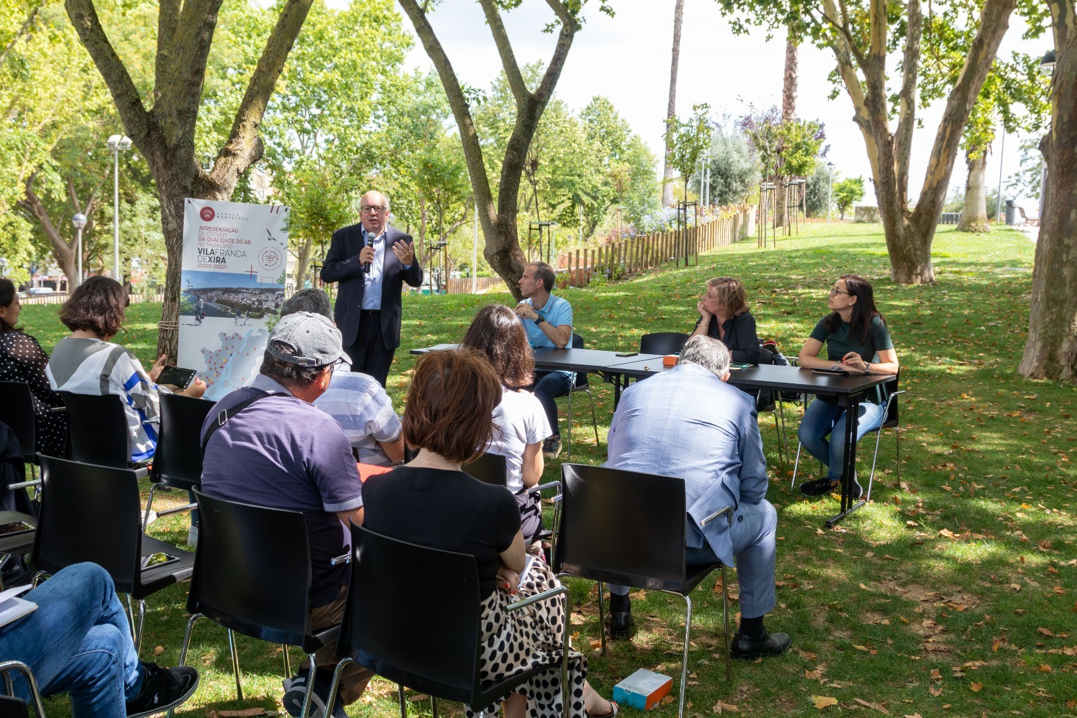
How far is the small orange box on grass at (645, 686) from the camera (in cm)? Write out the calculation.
Edges: (613, 688), (671, 688)
Actual size ≈ 22.7 cm
Apparent size = 671 - 613 = 58 px
Focal length ≈ 880 px
Distance = focal length × actual size / apparent size = 880 × 22.7 / 58 = 344.4 cm
